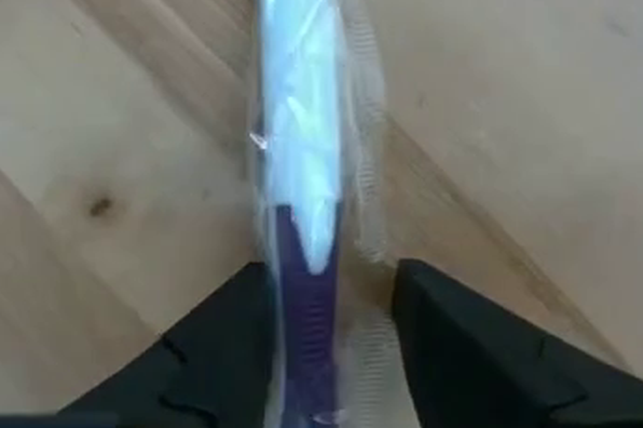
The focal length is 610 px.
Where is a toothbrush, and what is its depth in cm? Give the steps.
Position in the image: (300, 10)
Edges: (265, 194), (341, 192)
Size in the image = √((341 - 265)² + (194 - 192)²) = 76 px
Actual size ≈ 1.2 cm
Distance = focal length × actual size / size in the image = 610 × 1.2 / 76 = 9.6 cm
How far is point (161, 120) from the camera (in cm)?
10.3
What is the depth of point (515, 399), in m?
0.06
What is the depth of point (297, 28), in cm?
9.6
